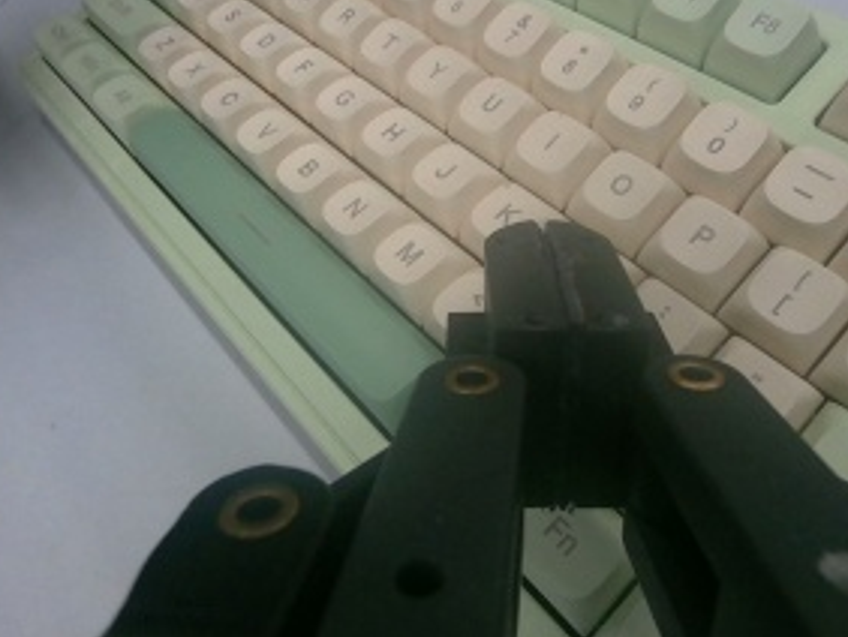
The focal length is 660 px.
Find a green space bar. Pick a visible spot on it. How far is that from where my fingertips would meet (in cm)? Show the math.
Where the fingertips would meet: pixel (547, 320), depth ~ 11.2 cm
Green space bar: pixel (365, 341), depth ~ 12.9 cm
Forward = object depth - fingertip depth = 12.9 - 11.2 = 1.7 cm
Right of the fingertips ~ -3.4 cm
Down from the fingertips ~ 0.5 cm
Total distance = sqrt(forward**2 + right**2 + down**2) = sqrt(1.7**2 + (-3.4)**2 + 0.5**2) = 3.8 cm
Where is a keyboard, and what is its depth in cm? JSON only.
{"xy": [338, 94], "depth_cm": 16.1}
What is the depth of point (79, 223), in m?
0.200
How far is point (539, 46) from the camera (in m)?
0.150
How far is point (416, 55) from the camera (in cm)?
16.1
